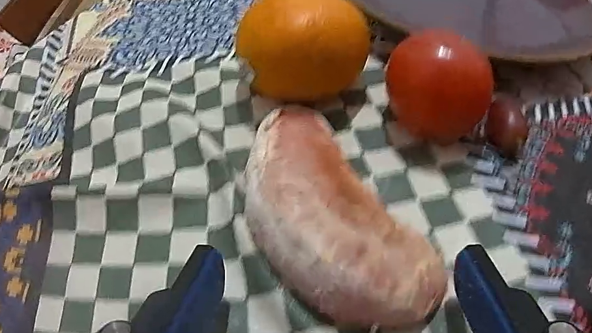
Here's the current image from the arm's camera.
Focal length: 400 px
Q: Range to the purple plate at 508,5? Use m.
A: 0.269 metres
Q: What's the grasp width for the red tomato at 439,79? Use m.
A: 0.045 metres
